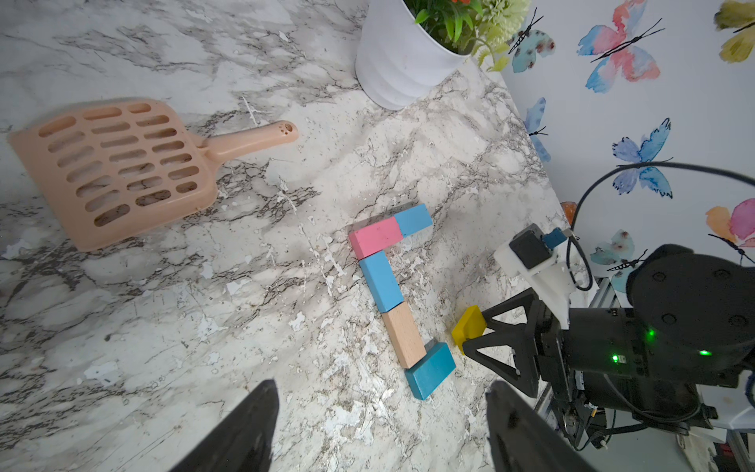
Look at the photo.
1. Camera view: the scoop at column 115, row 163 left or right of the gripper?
left
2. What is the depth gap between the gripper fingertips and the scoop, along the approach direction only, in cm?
12.6
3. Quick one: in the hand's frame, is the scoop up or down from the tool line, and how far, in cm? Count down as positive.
-5.0
